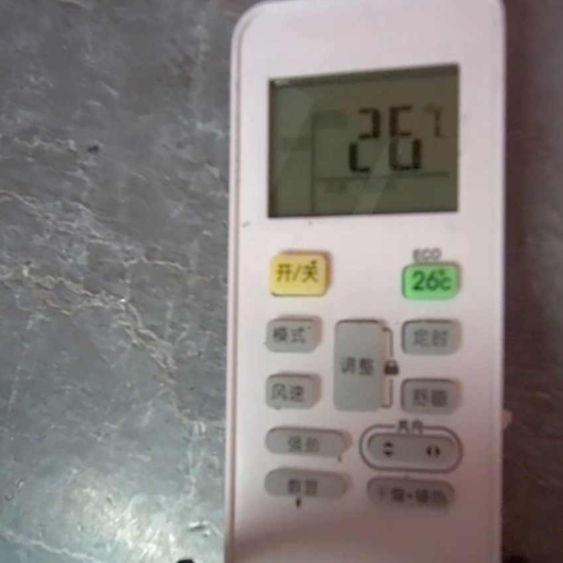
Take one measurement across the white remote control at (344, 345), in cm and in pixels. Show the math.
Real size: about 5.6 cm
Edge pixels: (227, 344), (503, 347)
Size in pixels = sqrt((503 - 227)^2 + (347 - 344)^2) = 276 px
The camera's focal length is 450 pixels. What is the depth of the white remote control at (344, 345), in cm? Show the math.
Depth = focal length * real size / size in pixels = 450 * 5.6 / 276 = 9.1 cm
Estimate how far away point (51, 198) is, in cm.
11.9
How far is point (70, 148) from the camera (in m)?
0.118
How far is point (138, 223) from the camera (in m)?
0.115
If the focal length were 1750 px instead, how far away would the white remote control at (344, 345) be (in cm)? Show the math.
Depth = focal length * real size / size in pixels = 1750 * 5.6 / 276 = 35.5 cm
